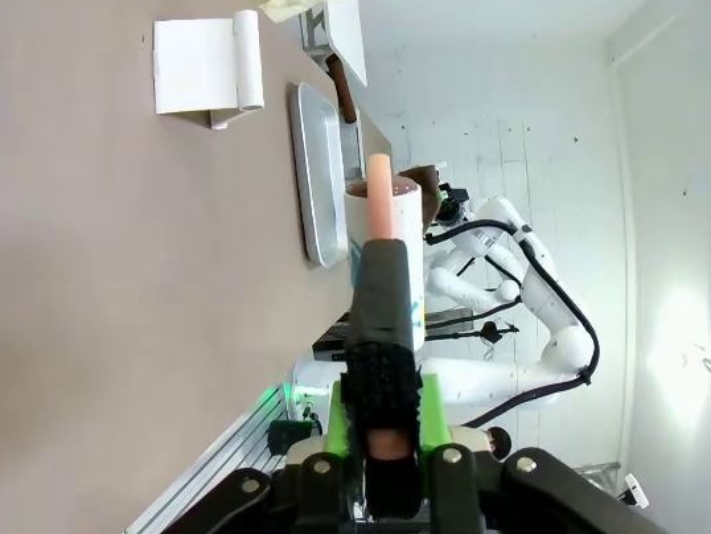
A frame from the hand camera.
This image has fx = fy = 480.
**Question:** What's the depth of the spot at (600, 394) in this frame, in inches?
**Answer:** Somewhere near 160 in.

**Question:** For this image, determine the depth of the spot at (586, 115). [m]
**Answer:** The depth is 3.91 m.

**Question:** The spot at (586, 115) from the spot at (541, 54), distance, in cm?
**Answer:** Around 71 cm, point to point.

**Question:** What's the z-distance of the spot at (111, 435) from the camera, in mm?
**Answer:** 332 mm from the camera.

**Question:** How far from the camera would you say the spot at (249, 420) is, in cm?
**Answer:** Close to 86 cm.

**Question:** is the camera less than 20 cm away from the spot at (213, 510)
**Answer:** yep

